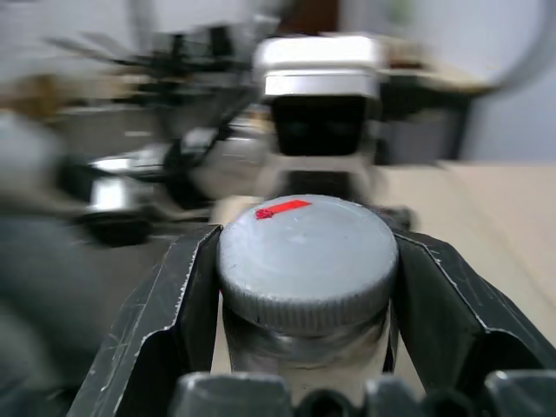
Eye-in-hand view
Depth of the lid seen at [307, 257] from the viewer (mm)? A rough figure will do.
82
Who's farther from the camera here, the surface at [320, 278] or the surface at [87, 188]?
surface at [87, 188]
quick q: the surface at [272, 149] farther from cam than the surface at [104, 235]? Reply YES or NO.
NO
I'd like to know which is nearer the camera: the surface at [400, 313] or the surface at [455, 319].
surface at [455, 319]
